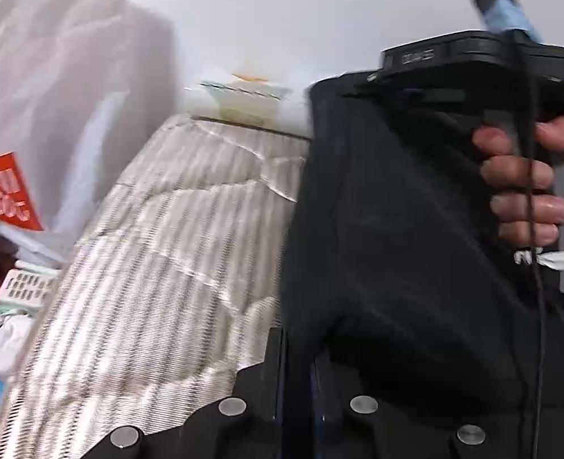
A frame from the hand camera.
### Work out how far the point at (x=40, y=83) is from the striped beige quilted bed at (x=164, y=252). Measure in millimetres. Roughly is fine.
199

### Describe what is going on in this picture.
A dark piece of fabric is being held up over a light quilted surface. A black gripper tool and a person's fingers can be seen on the right, and more black gripper parts with round metal screws run along the bottom. Pale, whitish material and a bit of red are visible at the left.

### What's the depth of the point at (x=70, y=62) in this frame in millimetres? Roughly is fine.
237

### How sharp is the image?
Somewhat soft and slightly blurry

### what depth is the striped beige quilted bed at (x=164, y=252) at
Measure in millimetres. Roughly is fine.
191

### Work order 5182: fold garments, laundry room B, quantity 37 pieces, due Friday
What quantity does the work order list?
37 pieces

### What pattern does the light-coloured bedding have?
Narrow stripes with wavy quilted lines

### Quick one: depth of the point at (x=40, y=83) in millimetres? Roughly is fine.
225

